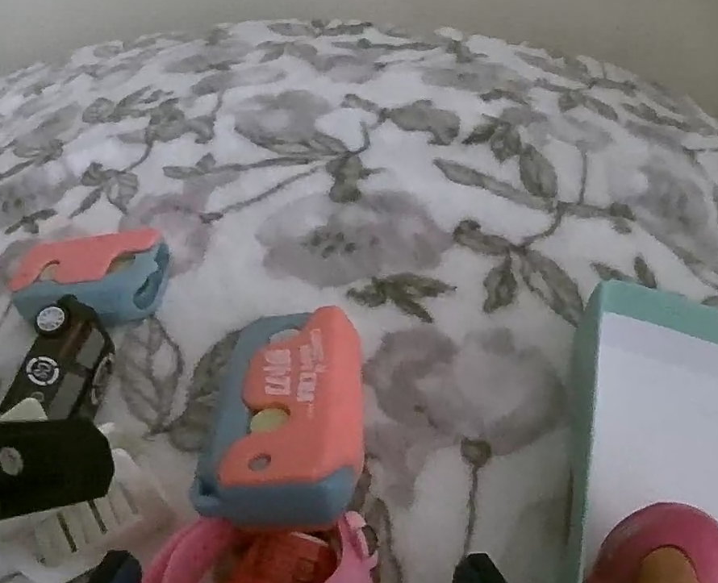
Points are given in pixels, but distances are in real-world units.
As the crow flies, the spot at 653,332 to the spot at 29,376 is 8.0 inches.
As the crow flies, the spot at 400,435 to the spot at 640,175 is 7.6 inches.
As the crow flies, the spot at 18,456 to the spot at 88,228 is 7.0 inches.
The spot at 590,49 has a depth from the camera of 14.4 inches.
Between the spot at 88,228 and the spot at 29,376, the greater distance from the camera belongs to the spot at 88,228.
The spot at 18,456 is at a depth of 2.9 inches.
